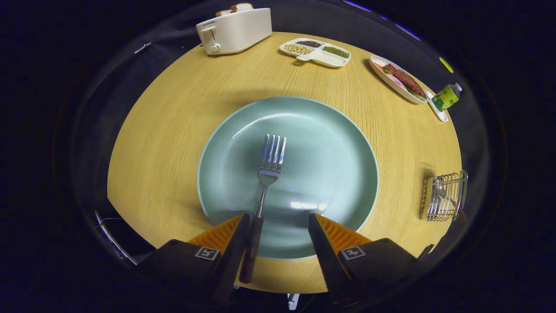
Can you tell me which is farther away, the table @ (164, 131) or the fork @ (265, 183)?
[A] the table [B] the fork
A
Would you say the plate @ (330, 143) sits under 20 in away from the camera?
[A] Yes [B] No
A
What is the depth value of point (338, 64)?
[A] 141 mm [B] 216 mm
B
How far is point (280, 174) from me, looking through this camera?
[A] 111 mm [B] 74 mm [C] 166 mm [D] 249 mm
C
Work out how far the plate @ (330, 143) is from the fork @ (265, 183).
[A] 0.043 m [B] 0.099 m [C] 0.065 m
B
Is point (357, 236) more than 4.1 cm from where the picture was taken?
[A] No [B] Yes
B
